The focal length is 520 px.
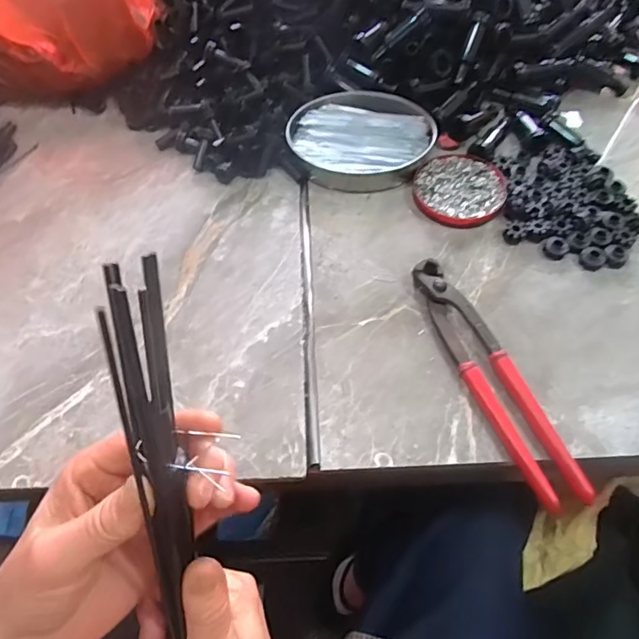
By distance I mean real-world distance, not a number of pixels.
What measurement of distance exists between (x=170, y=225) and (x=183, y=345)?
0.124m

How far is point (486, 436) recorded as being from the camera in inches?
14.27

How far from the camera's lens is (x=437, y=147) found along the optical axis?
508mm

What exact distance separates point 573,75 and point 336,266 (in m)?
0.334

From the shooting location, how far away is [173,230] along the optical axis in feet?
1.516

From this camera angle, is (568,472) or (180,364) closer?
(568,472)

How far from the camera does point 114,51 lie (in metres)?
0.510

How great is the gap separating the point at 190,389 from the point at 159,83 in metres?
0.329

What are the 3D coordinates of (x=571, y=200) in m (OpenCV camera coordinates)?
(0.221, -0.105, 0.459)

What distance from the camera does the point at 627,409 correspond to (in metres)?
0.371

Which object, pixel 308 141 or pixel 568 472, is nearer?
pixel 568 472

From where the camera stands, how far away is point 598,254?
43.2cm

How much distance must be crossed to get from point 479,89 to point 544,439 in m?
0.353

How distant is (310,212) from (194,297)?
0.131 m

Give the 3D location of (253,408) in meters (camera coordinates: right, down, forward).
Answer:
(-0.048, 0.064, 0.377)

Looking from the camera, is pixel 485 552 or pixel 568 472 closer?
pixel 568 472

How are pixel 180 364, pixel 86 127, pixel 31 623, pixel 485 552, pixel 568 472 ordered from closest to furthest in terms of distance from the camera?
pixel 31 623
pixel 568 472
pixel 180 364
pixel 485 552
pixel 86 127

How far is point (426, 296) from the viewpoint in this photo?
16.51 inches

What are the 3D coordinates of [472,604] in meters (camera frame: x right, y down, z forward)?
(0.128, 0.240, 0.438)

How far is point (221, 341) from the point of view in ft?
1.319

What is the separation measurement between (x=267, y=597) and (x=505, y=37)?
37.22 inches

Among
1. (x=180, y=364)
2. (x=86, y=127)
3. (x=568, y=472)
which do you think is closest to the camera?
(x=568, y=472)

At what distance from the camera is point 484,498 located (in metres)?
0.468
